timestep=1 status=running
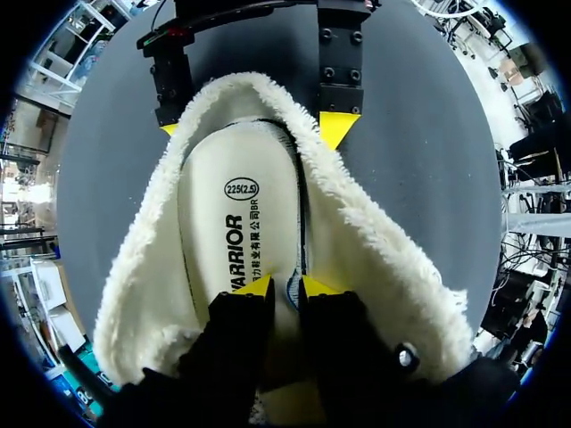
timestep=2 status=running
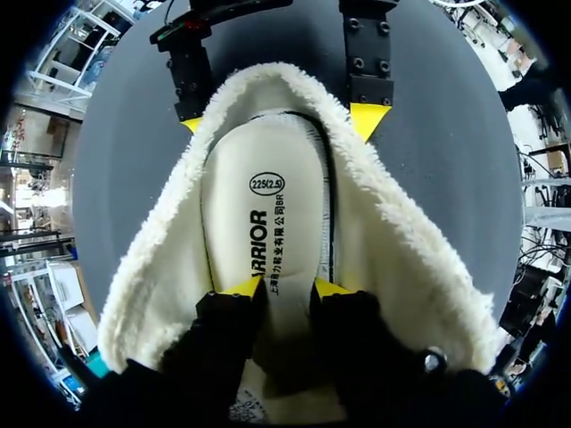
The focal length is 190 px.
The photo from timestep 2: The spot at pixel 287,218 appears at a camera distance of 4 in.
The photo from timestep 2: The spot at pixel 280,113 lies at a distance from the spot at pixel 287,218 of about 2 in.
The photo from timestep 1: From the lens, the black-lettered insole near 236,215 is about 4 in away.
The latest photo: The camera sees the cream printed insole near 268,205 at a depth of 4 in.
